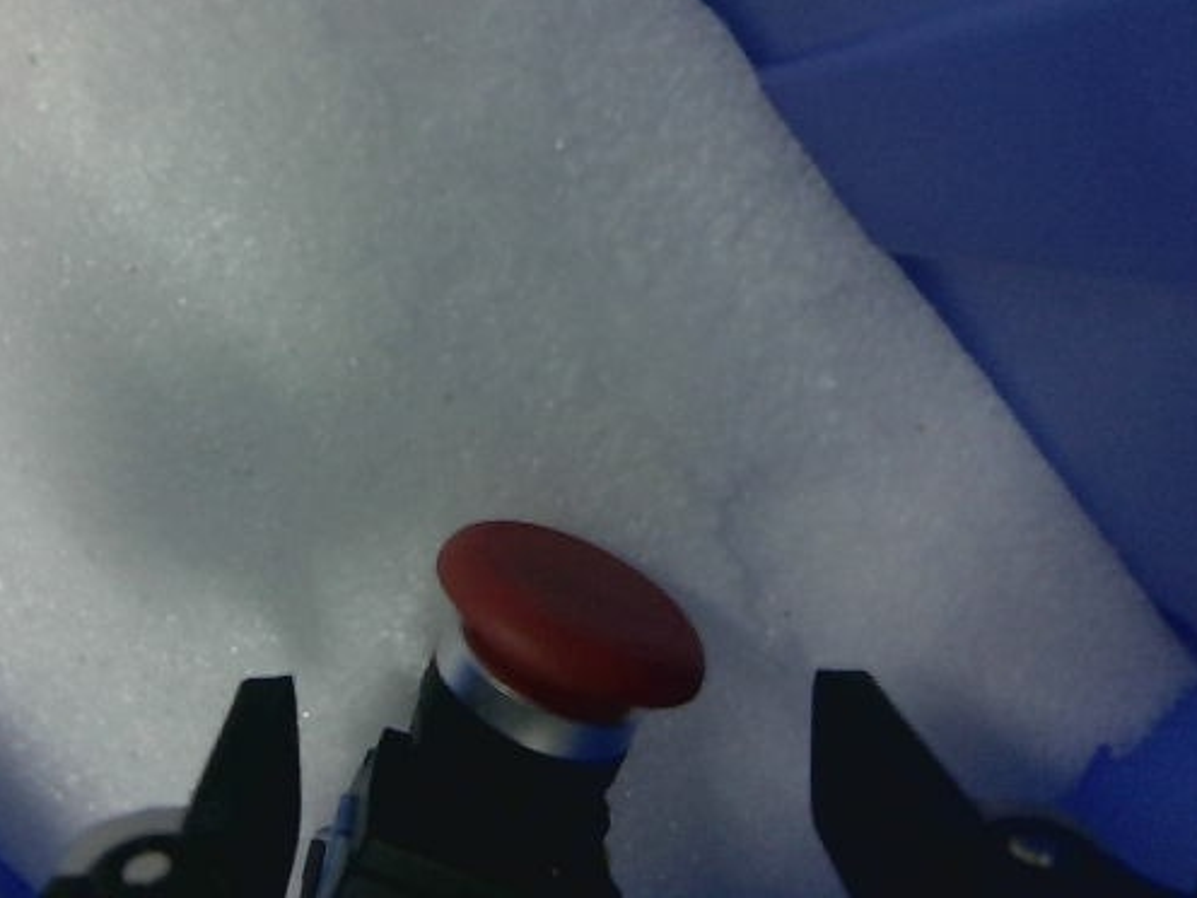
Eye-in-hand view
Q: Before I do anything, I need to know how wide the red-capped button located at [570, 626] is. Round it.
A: 0.04 m or so.
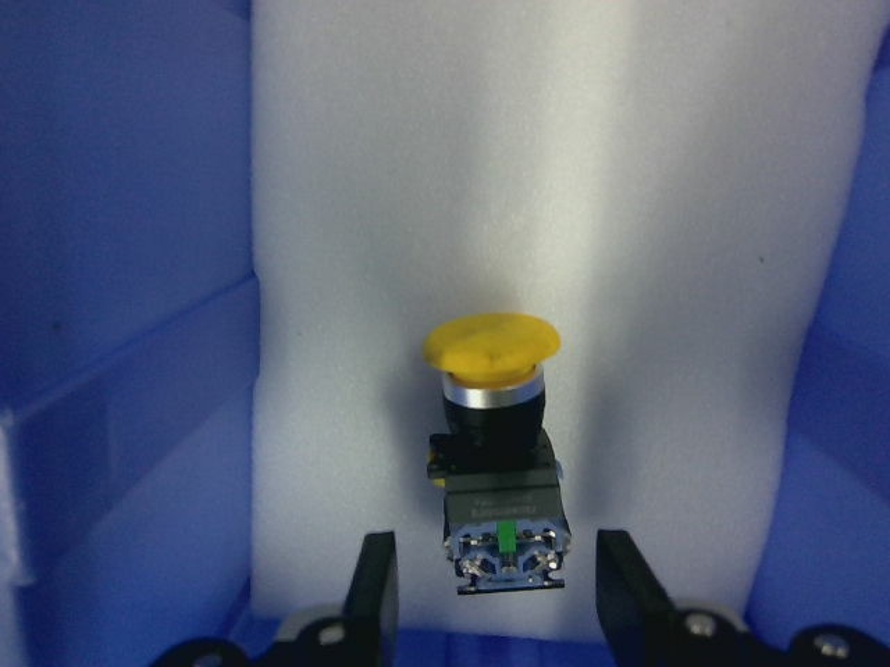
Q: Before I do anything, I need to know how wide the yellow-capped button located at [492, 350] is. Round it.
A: 0.04 m or so.
